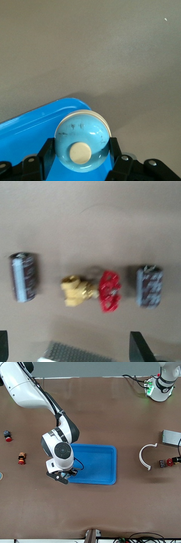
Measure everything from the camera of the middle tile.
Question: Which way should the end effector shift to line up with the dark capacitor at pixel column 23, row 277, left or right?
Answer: left

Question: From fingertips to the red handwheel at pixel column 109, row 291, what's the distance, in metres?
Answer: ~0.092 metres

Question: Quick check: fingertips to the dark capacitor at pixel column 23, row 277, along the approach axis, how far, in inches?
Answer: ~4.0 inches

